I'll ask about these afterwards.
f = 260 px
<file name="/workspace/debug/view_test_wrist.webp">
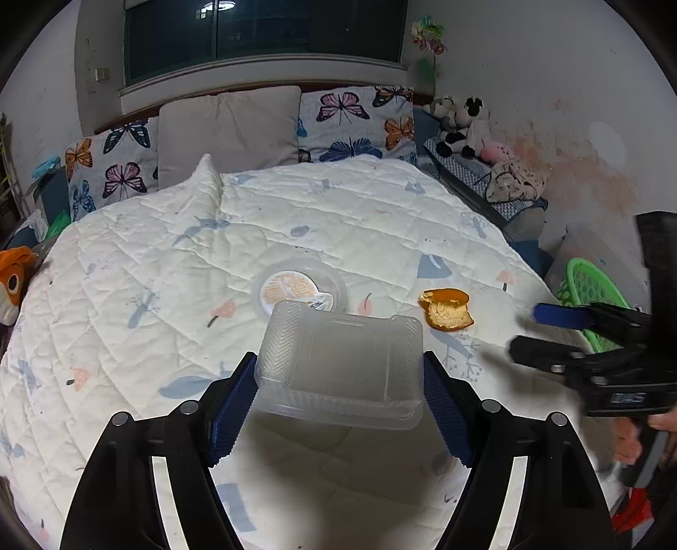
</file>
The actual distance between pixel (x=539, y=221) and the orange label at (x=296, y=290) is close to 43.8 inches.
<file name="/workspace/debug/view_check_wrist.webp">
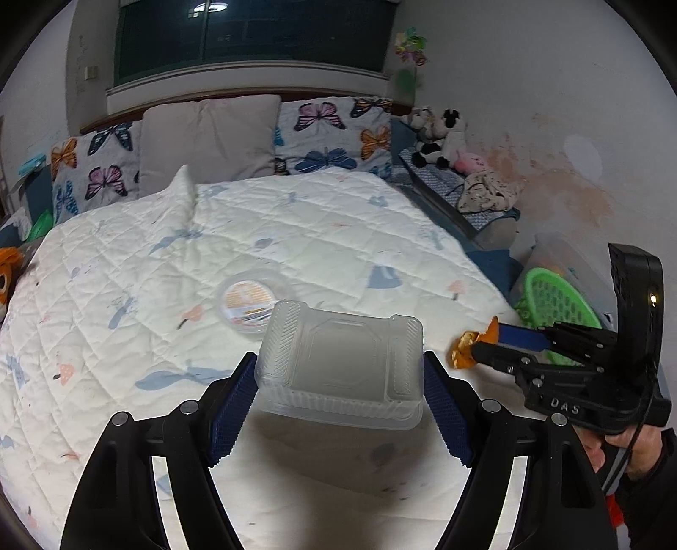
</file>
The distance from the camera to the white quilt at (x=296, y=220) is 14.1 inches.
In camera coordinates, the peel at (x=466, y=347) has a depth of 7.8 inches.
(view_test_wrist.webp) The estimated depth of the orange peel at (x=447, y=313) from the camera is 8.1 inches.
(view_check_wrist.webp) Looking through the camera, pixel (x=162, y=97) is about 40.8 inches away.
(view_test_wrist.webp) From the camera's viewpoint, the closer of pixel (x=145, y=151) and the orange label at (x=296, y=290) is the orange label at (x=296, y=290).
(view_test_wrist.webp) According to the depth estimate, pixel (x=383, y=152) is 39.1 inches from the camera.
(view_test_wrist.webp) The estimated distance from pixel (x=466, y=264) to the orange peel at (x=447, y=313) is 3.9 inches.
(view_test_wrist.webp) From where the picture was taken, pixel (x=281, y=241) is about 10.9 inches away.
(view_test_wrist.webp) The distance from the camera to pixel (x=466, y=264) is 10.8 inches.
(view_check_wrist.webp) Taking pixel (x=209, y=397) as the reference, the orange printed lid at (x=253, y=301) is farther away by 5.8 inches.
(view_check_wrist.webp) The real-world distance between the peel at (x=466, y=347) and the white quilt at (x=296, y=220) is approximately 10.7 inches.
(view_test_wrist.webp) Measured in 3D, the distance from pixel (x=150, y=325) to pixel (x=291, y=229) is 7.3 inches.
